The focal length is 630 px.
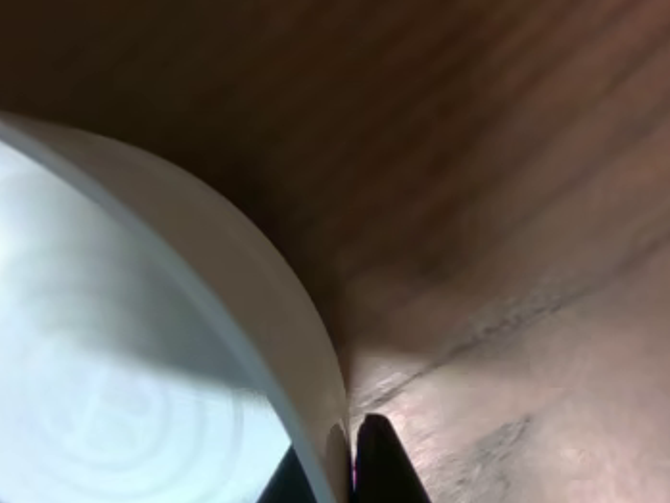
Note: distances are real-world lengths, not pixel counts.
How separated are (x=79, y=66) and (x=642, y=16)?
0.094 m

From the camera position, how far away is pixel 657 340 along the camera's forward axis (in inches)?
4.32

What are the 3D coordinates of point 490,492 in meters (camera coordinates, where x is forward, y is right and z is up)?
(0.121, 0.030, -0.047)

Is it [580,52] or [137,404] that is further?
[137,404]

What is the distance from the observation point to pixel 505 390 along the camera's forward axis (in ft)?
0.379

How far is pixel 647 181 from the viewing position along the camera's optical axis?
0.103 metres

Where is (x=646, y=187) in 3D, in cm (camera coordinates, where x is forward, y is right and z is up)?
(10.3, 5.2, 1.1)

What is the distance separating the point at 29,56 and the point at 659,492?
0.141m

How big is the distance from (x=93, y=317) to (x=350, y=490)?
0.062 meters

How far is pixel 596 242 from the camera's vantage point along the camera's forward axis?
107 millimetres

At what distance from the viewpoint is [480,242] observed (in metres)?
0.109

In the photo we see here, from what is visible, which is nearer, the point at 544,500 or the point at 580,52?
the point at 580,52

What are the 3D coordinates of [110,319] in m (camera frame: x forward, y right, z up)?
(0.116, -0.042, -0.013)

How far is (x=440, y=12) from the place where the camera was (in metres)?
0.100

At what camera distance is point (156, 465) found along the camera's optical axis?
4.83 inches

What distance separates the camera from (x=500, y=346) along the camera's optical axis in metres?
0.114

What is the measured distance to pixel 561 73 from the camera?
100 millimetres

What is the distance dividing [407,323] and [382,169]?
29 mm

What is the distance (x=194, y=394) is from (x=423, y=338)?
0.144 feet

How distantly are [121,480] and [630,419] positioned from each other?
0.323 feet
